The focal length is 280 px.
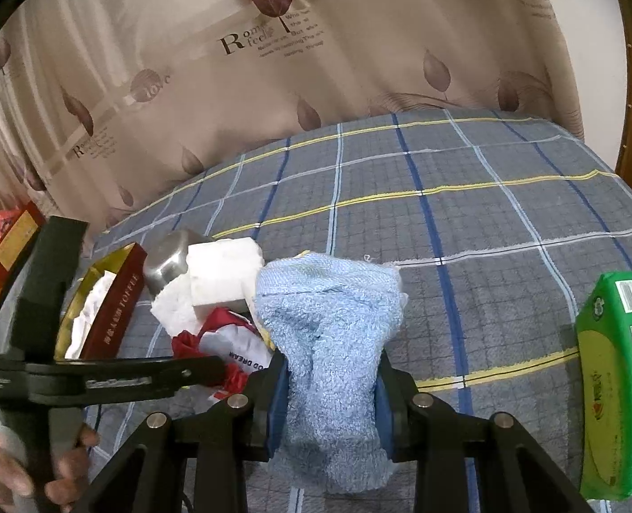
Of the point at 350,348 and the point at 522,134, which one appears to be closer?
the point at 350,348

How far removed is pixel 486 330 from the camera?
162 mm

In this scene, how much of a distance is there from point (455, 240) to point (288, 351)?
19.8 cm

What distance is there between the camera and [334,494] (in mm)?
117

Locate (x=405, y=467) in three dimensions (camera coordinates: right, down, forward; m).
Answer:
(0.051, 0.121, 0.118)

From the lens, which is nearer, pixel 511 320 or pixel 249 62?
pixel 511 320

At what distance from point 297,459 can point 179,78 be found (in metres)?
0.635

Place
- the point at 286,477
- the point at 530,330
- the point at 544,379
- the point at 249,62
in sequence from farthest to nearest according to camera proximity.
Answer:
the point at 249,62
the point at 530,330
the point at 544,379
the point at 286,477

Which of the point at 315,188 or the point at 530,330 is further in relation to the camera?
the point at 315,188

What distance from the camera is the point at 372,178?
349 millimetres

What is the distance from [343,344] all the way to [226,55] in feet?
1.824

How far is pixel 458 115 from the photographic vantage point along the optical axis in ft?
1.384

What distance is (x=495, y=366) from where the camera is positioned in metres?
0.142

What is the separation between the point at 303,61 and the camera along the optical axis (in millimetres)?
409

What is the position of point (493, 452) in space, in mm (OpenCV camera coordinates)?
(48, 53, 49)

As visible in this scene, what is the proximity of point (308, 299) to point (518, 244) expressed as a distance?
21.1 cm

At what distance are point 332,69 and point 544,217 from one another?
1.374 ft

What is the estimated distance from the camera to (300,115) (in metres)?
0.499

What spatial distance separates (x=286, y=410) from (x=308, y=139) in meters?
0.495

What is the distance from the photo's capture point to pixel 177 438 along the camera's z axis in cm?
6.0

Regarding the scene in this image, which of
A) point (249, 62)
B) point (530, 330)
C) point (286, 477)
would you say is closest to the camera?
point (286, 477)

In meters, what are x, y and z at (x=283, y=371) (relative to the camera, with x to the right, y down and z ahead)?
(-0.012, 0.041, 0.093)

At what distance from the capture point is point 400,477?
114 mm
